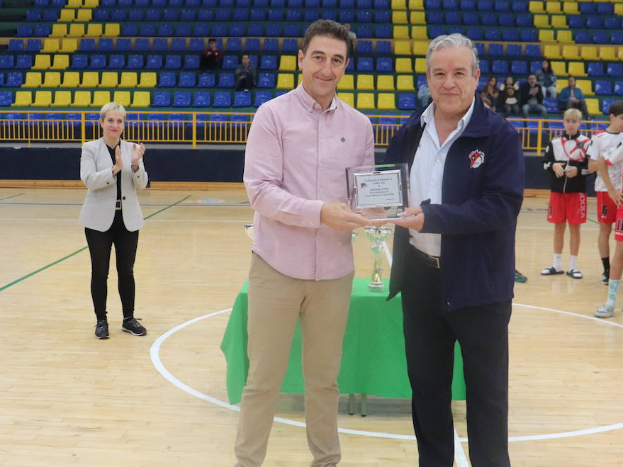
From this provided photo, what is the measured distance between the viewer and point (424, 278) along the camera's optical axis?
2.94 m

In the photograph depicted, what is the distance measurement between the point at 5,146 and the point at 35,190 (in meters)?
1.29

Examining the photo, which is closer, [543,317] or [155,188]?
[543,317]

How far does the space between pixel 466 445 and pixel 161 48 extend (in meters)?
17.2

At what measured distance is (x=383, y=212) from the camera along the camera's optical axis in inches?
109

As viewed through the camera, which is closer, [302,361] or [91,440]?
[302,361]

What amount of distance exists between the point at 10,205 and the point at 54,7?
10.4 metres

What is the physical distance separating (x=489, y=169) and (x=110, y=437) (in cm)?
219

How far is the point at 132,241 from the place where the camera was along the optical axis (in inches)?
215

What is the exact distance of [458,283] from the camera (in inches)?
110

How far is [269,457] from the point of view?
356cm

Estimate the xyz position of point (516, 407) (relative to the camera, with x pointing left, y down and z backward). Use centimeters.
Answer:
(-111, 94, -424)

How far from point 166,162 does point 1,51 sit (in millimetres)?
7333

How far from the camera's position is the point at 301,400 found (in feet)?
14.2

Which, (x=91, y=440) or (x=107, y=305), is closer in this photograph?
(x=91, y=440)

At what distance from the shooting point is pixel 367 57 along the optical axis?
740 inches

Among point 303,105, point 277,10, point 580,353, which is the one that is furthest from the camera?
point 277,10

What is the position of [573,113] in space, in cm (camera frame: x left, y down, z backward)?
(-256, -117, -779)

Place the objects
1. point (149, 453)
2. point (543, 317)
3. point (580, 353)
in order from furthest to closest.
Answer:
point (543, 317) → point (580, 353) → point (149, 453)

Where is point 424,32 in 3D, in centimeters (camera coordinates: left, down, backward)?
(-279, -492, -1967)

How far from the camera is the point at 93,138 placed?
16340 millimetres

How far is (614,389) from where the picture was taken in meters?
4.55

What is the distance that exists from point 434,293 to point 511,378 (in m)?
2.04
